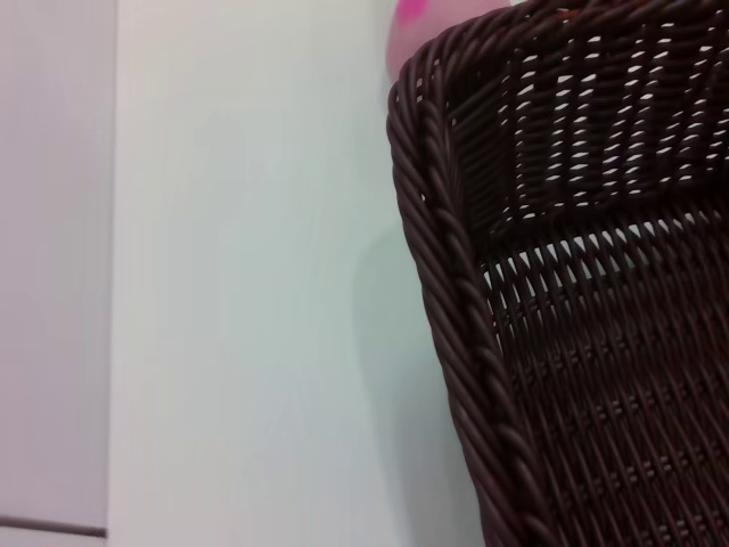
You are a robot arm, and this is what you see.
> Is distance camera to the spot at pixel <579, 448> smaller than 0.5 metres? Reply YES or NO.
YES
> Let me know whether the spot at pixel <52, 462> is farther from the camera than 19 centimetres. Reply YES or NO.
YES
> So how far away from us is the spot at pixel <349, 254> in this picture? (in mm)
422 millimetres
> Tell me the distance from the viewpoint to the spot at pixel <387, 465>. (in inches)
14.6 inches
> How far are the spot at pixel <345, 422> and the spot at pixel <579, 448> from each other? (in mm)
123 millimetres
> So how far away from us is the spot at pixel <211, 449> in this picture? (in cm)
36.7 centimetres
